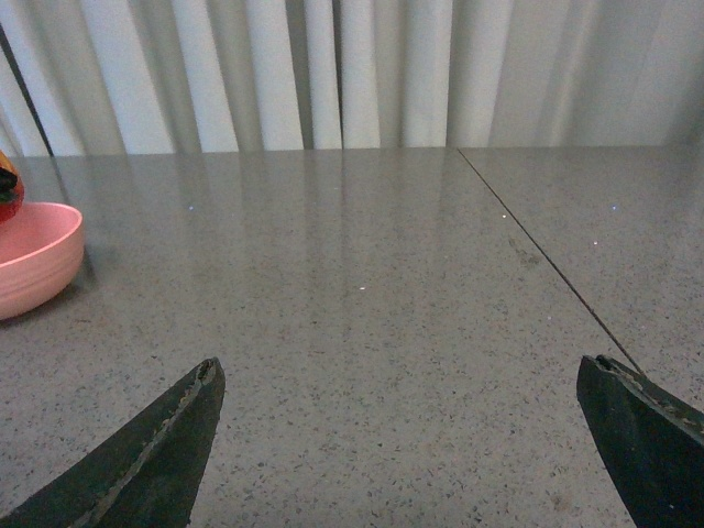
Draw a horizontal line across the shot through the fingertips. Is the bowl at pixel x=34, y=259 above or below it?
above

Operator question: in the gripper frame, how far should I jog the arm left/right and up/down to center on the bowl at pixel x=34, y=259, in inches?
left: 8.8, down: 2.8

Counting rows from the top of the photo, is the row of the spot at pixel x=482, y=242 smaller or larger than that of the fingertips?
smaller

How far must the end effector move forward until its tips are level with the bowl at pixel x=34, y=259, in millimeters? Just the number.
179

